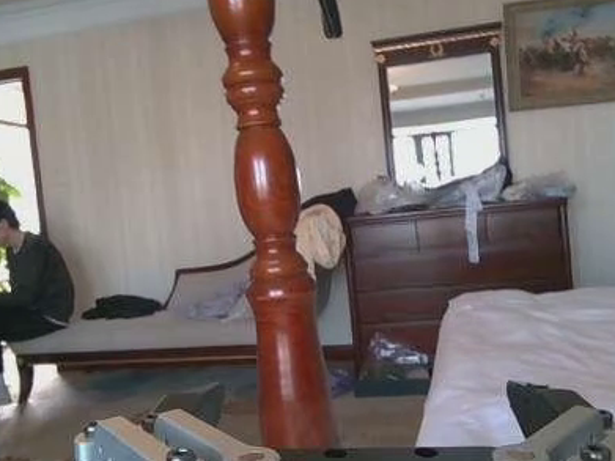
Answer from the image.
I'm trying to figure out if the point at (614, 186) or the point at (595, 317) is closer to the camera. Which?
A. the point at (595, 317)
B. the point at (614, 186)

A

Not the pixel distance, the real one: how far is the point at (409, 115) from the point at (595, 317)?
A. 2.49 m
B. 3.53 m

A

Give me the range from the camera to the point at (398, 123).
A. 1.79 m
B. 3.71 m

B

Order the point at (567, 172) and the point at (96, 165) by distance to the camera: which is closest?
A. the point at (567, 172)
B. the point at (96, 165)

A

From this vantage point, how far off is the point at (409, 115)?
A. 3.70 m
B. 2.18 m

A

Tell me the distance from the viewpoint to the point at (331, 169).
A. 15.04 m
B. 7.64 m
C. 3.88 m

C

